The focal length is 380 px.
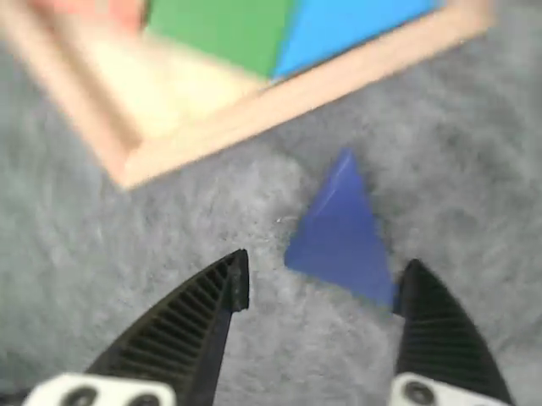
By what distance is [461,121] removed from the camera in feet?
0.41

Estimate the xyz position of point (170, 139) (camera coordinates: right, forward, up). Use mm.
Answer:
(-35, 121, 20)

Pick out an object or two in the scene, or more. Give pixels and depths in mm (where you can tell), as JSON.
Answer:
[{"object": "dark blue triangle", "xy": [343, 231]}, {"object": "tray floor", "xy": [160, 84], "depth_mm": 119}]

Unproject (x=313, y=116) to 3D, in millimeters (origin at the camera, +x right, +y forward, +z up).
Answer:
(11, 125, 29)

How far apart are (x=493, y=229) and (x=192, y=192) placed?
112 millimetres

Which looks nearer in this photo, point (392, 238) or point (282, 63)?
point (282, 63)

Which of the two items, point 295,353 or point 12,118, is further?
point 295,353

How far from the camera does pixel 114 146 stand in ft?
0.40

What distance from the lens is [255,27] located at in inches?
4.18

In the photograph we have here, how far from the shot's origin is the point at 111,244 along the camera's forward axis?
0.15 meters

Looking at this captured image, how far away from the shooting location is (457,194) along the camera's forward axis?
0.14 m

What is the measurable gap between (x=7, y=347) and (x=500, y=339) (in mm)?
217

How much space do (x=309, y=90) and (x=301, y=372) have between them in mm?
127

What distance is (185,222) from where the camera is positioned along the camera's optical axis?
0.14m

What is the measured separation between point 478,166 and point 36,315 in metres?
0.18

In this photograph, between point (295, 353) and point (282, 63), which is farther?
point (295, 353)

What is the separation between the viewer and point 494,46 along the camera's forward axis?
11.6 centimetres

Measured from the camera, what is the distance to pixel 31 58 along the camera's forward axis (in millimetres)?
111
